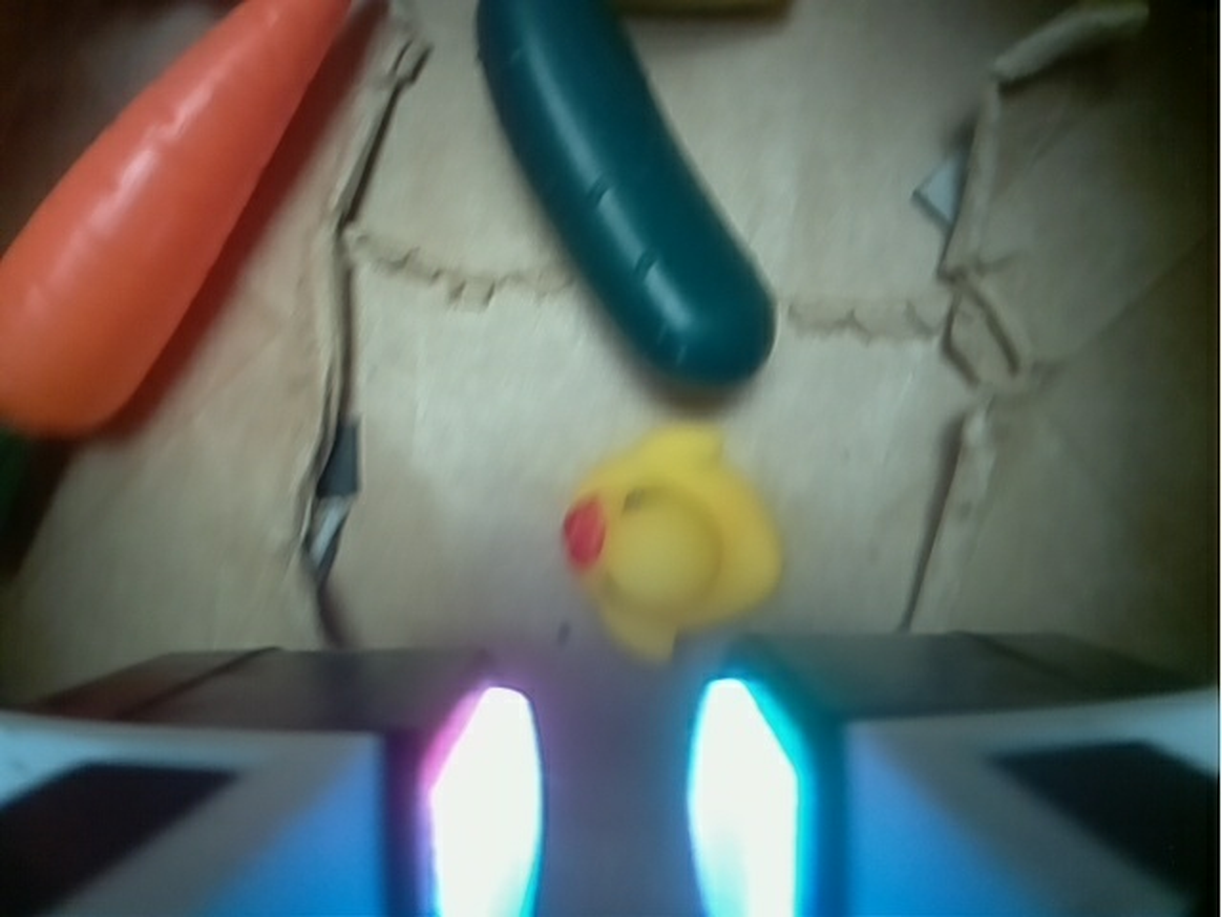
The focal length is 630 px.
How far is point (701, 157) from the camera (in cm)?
10.5
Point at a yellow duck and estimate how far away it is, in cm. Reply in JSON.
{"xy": [673, 543], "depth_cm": 8.6}
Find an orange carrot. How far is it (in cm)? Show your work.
Location: (104, 272)
Edges: (84, 153), (223, 241)
Span in pixels = √((223 − 84)² + (241 − 153)²) = 165 px
Real span ≈ 2.4 cm
Distance from the camera = focal length × real span / span in pixels = 630 × 2.4 / 165 = 9.2 cm
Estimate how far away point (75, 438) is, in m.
0.114
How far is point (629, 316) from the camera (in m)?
0.089
